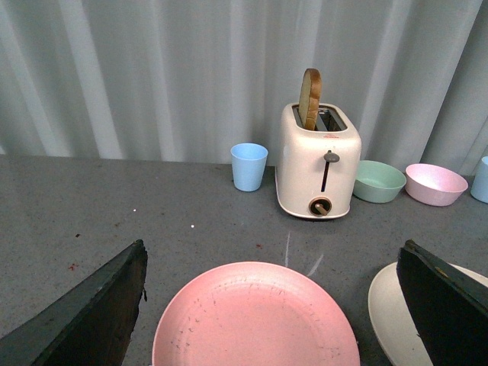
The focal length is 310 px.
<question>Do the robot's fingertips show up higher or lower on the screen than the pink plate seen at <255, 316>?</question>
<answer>higher</answer>
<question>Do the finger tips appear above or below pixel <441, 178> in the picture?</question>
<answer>below</answer>
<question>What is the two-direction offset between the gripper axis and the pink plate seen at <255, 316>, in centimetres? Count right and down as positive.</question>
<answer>(0.7, 27.8)</answer>
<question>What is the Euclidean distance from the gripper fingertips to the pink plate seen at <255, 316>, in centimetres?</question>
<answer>33.4</answer>
